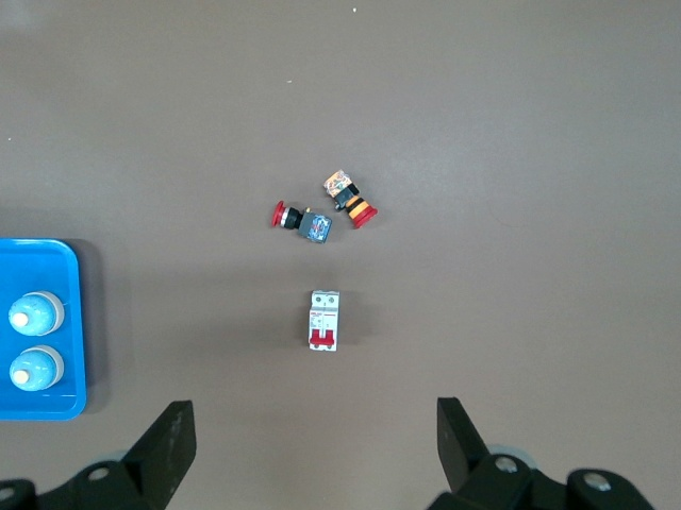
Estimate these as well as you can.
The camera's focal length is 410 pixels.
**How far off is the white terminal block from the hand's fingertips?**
14.5 in

